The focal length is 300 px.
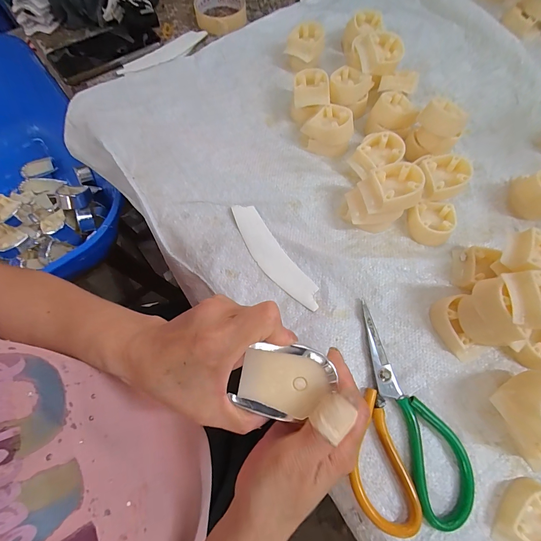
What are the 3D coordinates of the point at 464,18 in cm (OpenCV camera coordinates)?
(32.9, -42.9, 50.3)

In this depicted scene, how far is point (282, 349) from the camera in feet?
0.655

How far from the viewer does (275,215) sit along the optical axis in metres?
0.359

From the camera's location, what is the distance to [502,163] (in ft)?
1.311

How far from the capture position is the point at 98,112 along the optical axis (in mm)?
401

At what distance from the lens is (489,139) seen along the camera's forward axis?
1.373 feet

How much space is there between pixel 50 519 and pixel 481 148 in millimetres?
570

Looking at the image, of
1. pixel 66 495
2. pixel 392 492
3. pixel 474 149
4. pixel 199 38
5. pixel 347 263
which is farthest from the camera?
pixel 199 38

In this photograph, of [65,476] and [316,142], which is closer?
[65,476]

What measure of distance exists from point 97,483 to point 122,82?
19.01 inches

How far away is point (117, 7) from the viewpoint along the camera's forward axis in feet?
1.518

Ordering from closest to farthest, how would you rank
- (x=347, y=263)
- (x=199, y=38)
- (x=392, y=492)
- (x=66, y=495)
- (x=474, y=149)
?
(x=66, y=495) < (x=392, y=492) < (x=347, y=263) < (x=474, y=149) < (x=199, y=38)

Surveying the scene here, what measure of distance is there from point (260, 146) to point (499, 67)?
40.2cm

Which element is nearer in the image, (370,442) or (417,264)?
(370,442)

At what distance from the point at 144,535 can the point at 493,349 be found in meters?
0.343

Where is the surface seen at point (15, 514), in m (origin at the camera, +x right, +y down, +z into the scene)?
(-0.133, 0.127, 0.155)

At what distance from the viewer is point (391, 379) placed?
282mm

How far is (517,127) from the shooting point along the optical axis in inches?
16.68

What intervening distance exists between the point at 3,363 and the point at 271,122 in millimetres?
395

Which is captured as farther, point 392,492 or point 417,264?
point 417,264

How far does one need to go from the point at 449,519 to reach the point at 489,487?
0.161 ft

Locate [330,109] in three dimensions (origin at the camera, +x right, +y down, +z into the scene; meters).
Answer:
(0.078, -0.211, 0.388)

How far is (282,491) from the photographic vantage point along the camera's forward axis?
0.173 m
